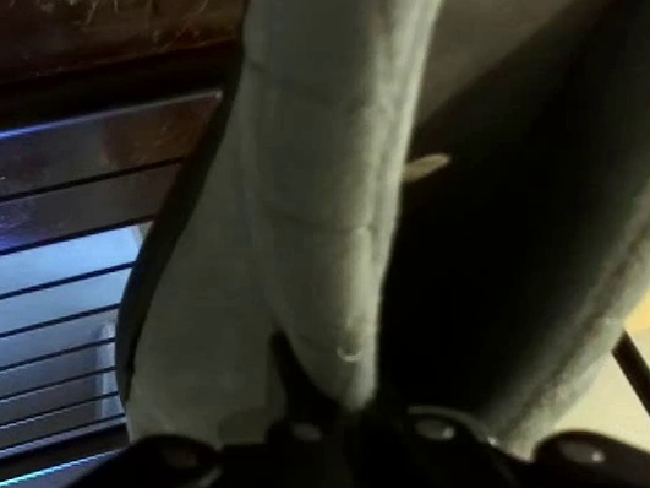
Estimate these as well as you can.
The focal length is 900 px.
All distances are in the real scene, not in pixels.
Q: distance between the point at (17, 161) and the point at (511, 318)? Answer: About 15.3 centimeters
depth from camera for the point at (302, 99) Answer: About 12.3 centimeters
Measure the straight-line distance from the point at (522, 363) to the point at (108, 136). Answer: About 14.6 centimeters
